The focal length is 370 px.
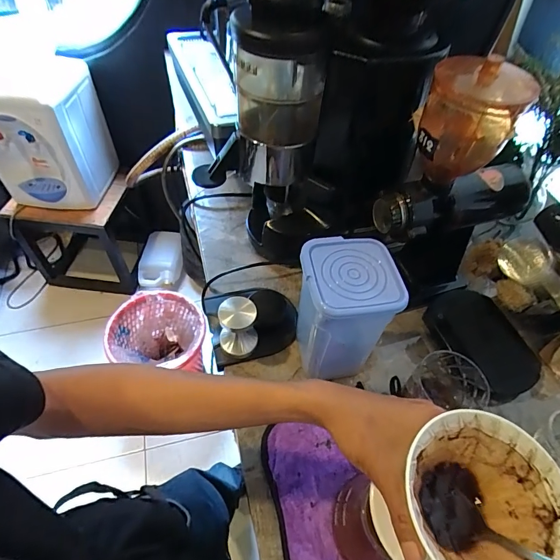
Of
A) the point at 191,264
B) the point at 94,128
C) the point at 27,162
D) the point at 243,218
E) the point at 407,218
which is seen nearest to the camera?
the point at 407,218

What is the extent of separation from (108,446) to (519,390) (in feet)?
4.255

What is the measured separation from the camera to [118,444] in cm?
131.2

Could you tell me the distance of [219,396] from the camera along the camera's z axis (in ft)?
1.015

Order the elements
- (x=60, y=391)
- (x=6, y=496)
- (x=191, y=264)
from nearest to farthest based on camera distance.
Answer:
1. (x=6, y=496)
2. (x=60, y=391)
3. (x=191, y=264)

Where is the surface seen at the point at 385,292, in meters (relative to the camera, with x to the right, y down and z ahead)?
(0.115, 0.013, 0.403)

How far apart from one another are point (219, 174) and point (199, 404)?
36.2cm

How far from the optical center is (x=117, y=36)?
1233 mm

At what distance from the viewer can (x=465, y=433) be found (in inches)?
10.96

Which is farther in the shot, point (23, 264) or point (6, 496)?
point (23, 264)

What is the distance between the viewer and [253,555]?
114.9 cm

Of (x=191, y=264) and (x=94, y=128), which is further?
(x=191, y=264)

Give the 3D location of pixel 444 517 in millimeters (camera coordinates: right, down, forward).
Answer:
(119, 172, 268)

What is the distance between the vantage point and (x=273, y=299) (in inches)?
22.98

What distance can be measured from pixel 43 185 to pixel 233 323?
122.0cm

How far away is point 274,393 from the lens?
0.305 m

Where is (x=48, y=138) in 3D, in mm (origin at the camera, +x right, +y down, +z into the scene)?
(-728, -444, 1160)

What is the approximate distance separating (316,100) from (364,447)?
0.404m

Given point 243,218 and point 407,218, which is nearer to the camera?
point 407,218

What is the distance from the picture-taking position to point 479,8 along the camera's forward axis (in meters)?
0.563

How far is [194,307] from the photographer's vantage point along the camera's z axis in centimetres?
131.3

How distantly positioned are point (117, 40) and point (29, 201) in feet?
2.131

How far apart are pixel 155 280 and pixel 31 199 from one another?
586 mm
